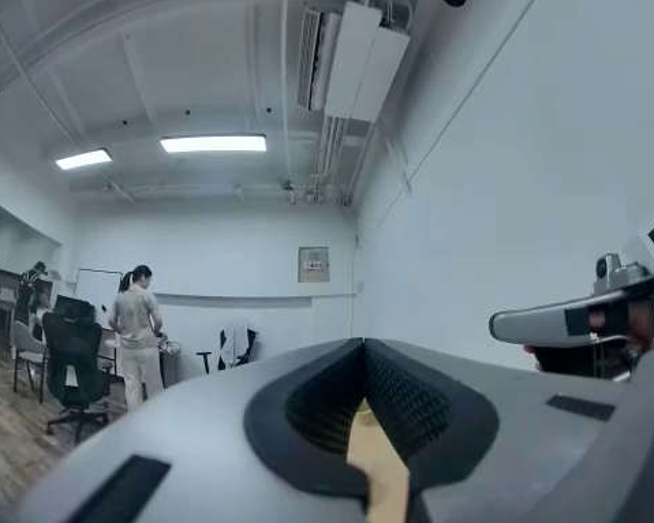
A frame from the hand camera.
Operator: More than 0.3 meters between the camera and point 479,157?
1: Yes
2: No
Robot: 1
Operator: Work out how far point 235,144 is from the camera's viewpoint.
1: 1.9 meters
2: 0.4 meters
3: 1.1 meters
4: 0.6 meters
Robot: 1
Operator: Distance from point 479,157 to point 316,197?
1: 5.3 meters
2: 2.8 meters
Robot: 2
Operator: Which one is more distant from the lens: point 277,262 or point 370,284?
1: point 277,262
2: point 370,284
Robot: 1
Operator: Please tell me the depth of point 261,73 as seen from the camera.
1: 1.7 meters
2: 0.7 meters
3: 1.1 meters
Robot: 1
Operator: What's the spatial distance between point 277,262 and point 261,73?
1: 5.5 meters
2: 3.7 meters
3: 1.7 meters
4: 2.5 meters
Robot: 4
Operator: Depth estimate for point 230,324, please.
1: 5.7 meters
2: 2.8 meters
Robot: 2
Operator: From point 370,284, how far is point 230,324?
1: 4.6 meters
2: 1.4 meters
3: 2.0 meters
4: 3.1 meters
Robot: 3
